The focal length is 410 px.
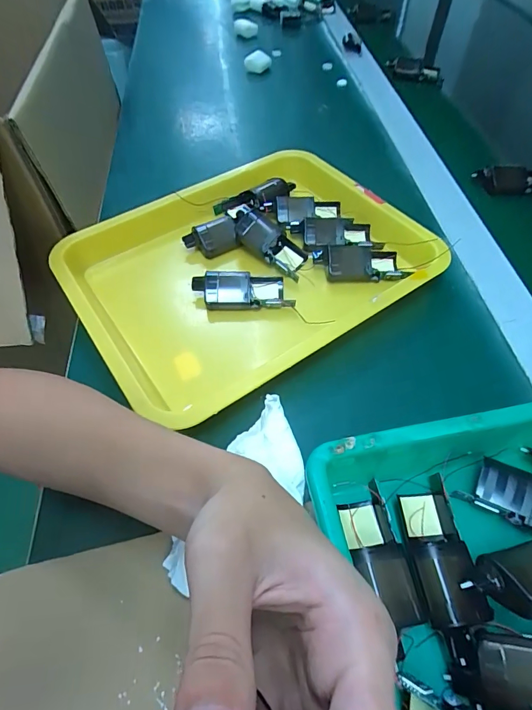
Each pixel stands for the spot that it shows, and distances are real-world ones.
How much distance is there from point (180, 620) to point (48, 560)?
9.8 centimetres

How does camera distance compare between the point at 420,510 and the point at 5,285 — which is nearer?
the point at 420,510

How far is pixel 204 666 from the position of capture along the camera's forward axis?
10.7 centimetres

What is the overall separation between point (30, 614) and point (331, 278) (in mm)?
357

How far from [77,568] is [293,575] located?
0.20 m

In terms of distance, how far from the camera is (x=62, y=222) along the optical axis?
0.43 m

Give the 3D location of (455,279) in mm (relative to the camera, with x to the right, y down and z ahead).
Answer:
(179, -71, 384)

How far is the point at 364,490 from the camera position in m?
0.29

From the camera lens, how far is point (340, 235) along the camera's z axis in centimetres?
42.8

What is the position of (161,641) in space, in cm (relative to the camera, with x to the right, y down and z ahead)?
(-6.2, 17.1, 24.3)

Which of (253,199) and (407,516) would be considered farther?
(253,199)

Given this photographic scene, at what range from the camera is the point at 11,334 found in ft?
1.28

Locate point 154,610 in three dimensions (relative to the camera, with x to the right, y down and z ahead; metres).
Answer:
(-0.069, 0.159, 0.253)

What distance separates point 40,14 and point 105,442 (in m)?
0.77

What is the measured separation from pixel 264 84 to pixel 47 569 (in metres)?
0.85

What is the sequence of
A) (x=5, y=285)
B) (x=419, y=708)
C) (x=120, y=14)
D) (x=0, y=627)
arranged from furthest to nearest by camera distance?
(x=120, y=14), (x=5, y=285), (x=0, y=627), (x=419, y=708)

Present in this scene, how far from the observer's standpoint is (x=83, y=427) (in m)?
0.25

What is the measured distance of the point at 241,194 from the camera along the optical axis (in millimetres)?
481

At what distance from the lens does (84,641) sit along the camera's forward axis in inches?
9.66

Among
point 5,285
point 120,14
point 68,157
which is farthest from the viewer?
point 120,14

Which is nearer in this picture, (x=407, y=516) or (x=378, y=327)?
(x=407, y=516)

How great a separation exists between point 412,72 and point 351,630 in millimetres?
850

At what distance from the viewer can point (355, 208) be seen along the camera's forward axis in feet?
1.53
